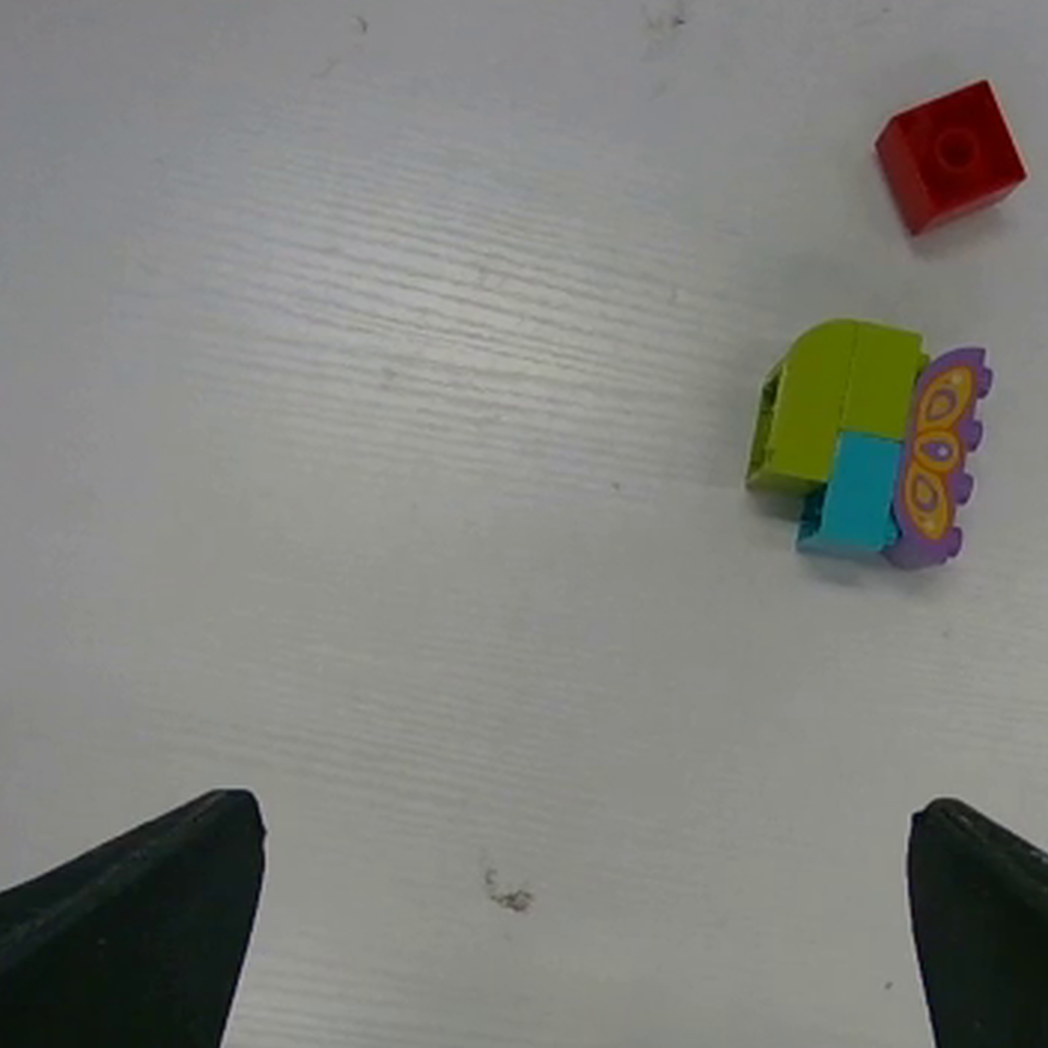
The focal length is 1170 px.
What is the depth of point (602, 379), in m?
0.353
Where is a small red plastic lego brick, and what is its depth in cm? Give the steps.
Pixel: (945, 150)
Edge pixels: (887, 182), (1008, 133)
Size in the image = √((1008 - 887)² + (182 - 133)²) = 131 px
Physical size ≈ 3.7 cm
Depth = focal length · physical size / size in the image = 1170 · 3.7 / 131 = 33.0 cm
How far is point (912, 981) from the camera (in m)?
0.363
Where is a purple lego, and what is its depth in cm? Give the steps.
Pixel: (933, 477)
Edge pixels: (921, 567), (957, 349)
Size in the image = √((957 - 921)² + (567 - 349)²) = 221 px
Physical size ≈ 6.3 cm
Depth = focal length · physical size / size in the image = 1170 · 6.3 / 221 = 33.4 cm
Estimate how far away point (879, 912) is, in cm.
36.2
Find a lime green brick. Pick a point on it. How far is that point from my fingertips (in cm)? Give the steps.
Where the fingertips would meet: at (576, 821), depth ≈ 14.9 cm
Lime green brick: at (885, 358), depth ≈ 32.7 cm
Forward = object depth - fingertip depth = 32.7 - 14.9 = 17.8 cm
Right of the fingertips ≈ 8.1 cm
Down from the fingertips ≈ -11.0 cm
Total distance = √(forward² + right² + down²) = √(17.8² + 8.1² + (-11.0)²) = 22.4 cm
